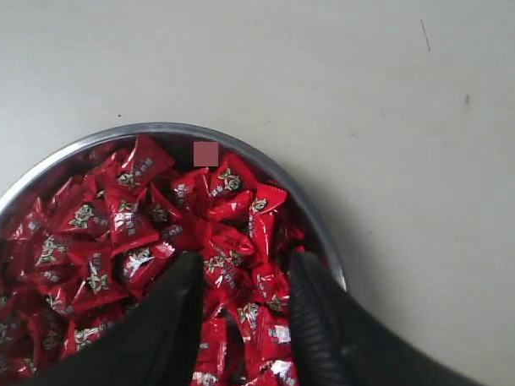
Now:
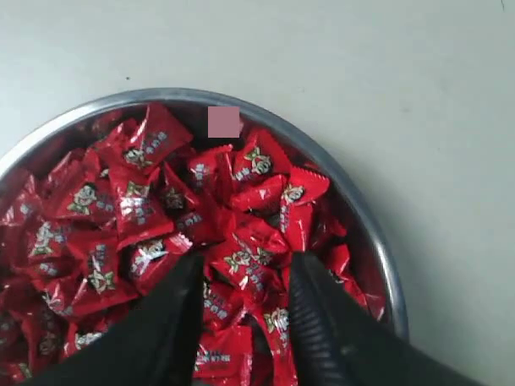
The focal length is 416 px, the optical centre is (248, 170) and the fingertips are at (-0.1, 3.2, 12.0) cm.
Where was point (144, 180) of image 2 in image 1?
[133, 198]
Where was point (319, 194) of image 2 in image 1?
[278, 204]
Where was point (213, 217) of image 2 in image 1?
[192, 227]
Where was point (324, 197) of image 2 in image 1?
[283, 207]
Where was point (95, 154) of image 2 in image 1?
[92, 178]
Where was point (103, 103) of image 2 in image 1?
[99, 136]
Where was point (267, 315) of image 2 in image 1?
[240, 309]
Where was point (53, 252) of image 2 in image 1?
[56, 260]
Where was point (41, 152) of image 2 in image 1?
[47, 178]
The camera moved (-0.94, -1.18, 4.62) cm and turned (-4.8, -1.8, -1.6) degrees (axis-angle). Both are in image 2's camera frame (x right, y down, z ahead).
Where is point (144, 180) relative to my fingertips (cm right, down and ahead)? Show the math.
Match in image 1: (133, 198)
Lens distortion: small
Without the rotation = (133, 198) rotated by (4.8, 1.8, 1.6) degrees = (147, 160)
Disparity in y = 160 - 180 = -20 px
Pixels from centre = 160 - 170 = -10 px
Depth = (focal length * move down - pixels from centre * move ahead) / disparity = (416 * (-1.18) - (-10) * 4.62) / (-20) = (-490.88 - (-46.2)) / (-20) = -444.68 / (-20) = 22.2 cm
Right of the camera = (x - centre x) * depth / focal length = (144 - 248) * 22.2 / 416 = -5.5 cm
Down from the camera = (y - centre y) * depth / focal length = (180 - 170) * 22.2 / 416 = 0.5 cm
Offset = (right, down, depth) - fingertips = (-5.5, 0.5, 22.2) - (-0.1, 3.2, 12.0) = (-5.4, -2.7, 10.2) cm
Would the fingertips close on that exact spot? no
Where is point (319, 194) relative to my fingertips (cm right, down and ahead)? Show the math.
Match in image 1: (278, 204)
Lens distortion: small
Without the rotation = (278, 204) rotated by (4.8, 1.8, 1.6) degrees = (291, 170)
Disparity in x = 291 - 319 = -28 px
Pixels from centre = 291 - 248 = 43 px
Depth = (focal length * move right - pixels from centre * move ahead) / disparity = (416 * (-0.94) - 43 * 4.62) / (-28) = (-391.04 - 198.66) / (-28) = -589.7 / (-28) = 21.1 cm
Right of the camera = (x - centre x) * depth / focal length = (319 - 248) * 21.1 / 416 = 3.6 cm
Down from the camera = (y - centre y) * depth / focal length = (194 - 170) * 21.1 / 416 = 1.2 cm
Offset = (right, down, depth) - fingertips = (3.6, 1.2, 21.1) - (-0.1, 3.2, 12.0) = (3.7, -2.0, 9.1) cm
Would the fingertips close on that exact spot? no
